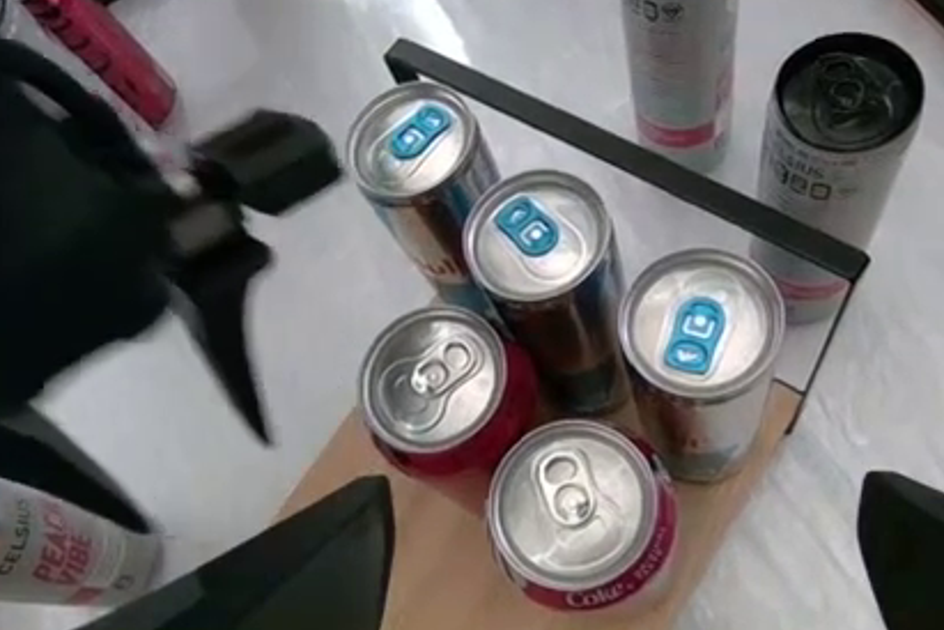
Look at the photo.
(1) In this picture, the red canned beverage at <449, 378> is left of the gripper or right? Tell me briefly.
Solution: Left for the red canned beverage at <449, 378>.
(2) Approach-axis distance from fingertips to the red canned beverage at <449, 378>, please. Measure in m. Tell me briefly.
Solution: 0.149 meters from the fingertips.
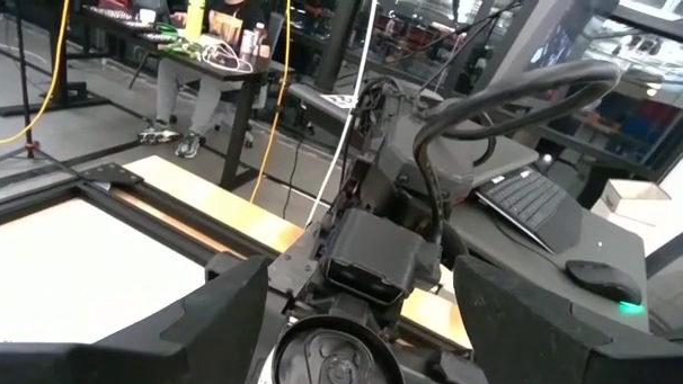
(3) Approach-axis distance from fingertips to the can at <330, 366>, please. Measure in m. Tell me briefly.
Solution: 0.019 meters from the fingertips.
